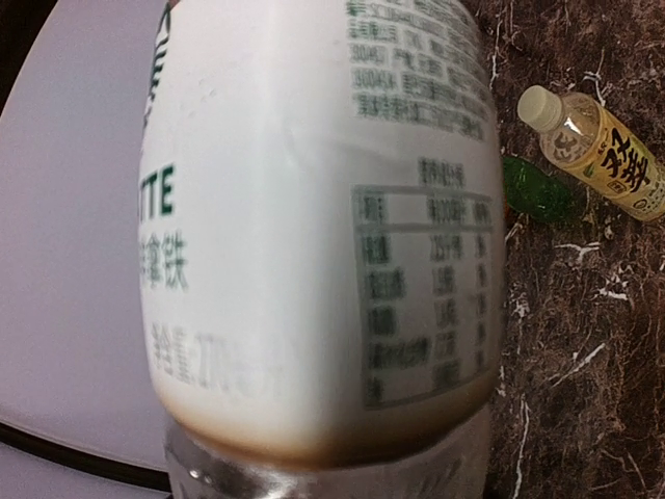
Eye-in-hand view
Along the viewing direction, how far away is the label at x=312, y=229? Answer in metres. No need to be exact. About 0.05 metres.
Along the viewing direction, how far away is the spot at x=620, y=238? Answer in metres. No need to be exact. About 0.29 metres.
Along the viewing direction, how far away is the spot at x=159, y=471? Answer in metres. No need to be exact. About 0.53 metres.
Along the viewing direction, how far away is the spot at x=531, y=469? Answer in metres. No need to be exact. About 0.32 metres.
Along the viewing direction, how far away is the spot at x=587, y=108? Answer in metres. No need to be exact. About 0.19 metres.
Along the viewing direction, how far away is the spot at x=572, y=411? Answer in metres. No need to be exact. About 0.30 metres.
